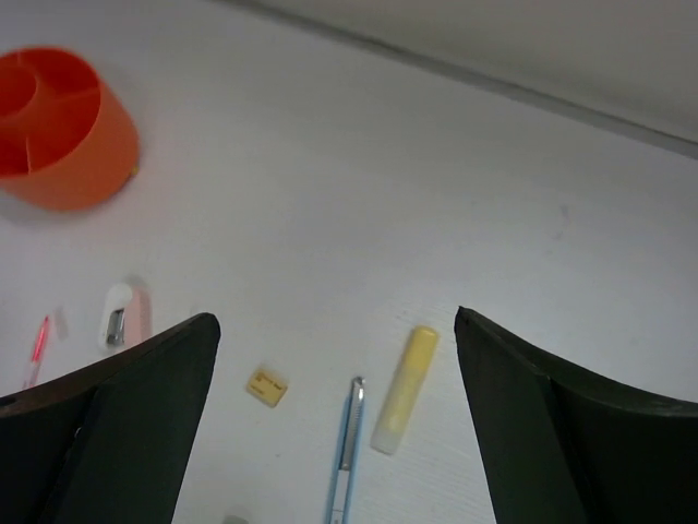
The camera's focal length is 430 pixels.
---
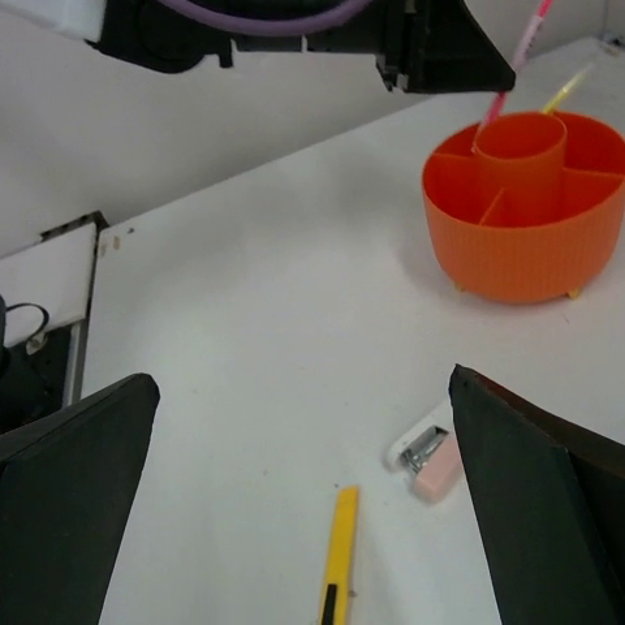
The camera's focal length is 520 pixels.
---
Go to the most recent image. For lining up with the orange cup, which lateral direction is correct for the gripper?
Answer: right
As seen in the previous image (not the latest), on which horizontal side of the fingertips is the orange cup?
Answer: left
